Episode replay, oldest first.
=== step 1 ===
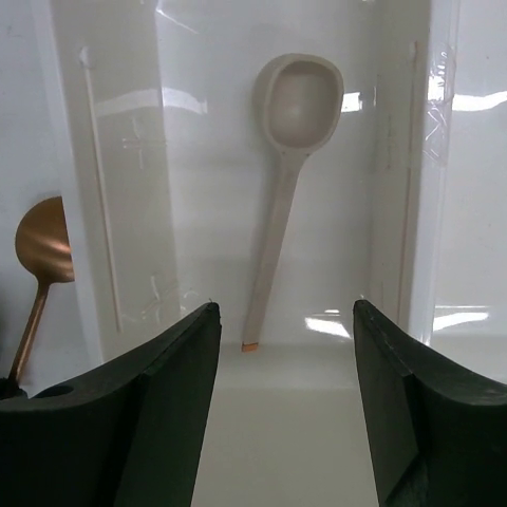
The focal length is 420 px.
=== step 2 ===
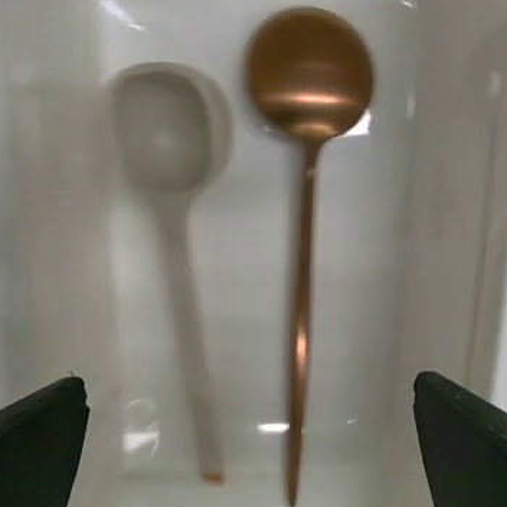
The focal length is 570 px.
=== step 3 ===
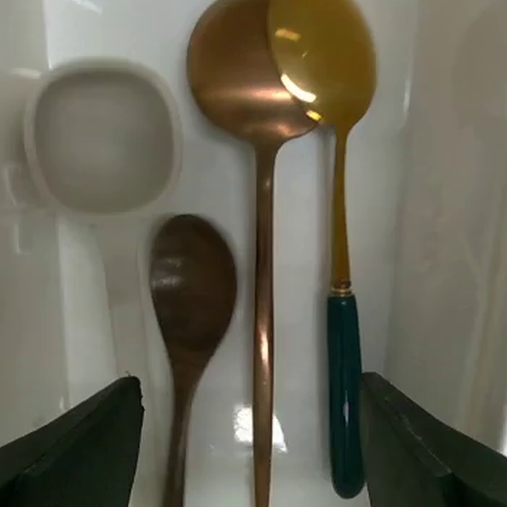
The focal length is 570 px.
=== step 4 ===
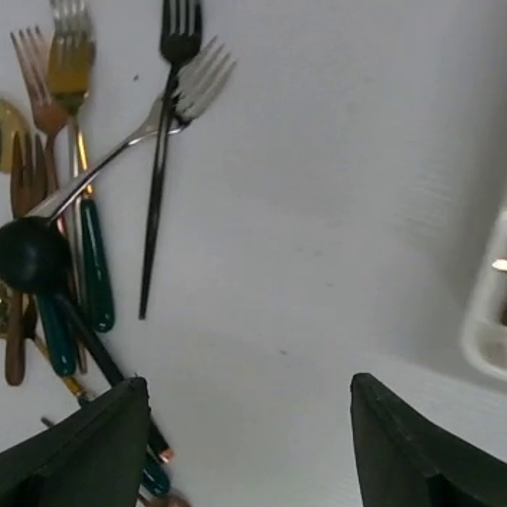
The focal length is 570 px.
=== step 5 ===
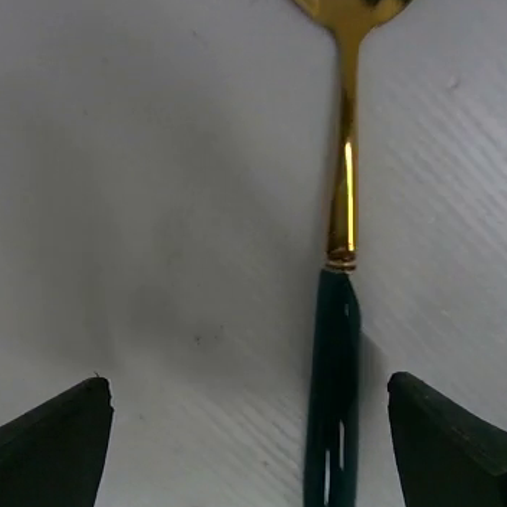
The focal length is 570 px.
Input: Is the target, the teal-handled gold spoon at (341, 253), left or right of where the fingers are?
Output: right
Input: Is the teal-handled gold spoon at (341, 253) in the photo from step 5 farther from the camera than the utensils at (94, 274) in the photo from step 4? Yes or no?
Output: no
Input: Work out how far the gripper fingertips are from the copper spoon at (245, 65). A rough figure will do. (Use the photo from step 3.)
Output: roughly 10 centimetres
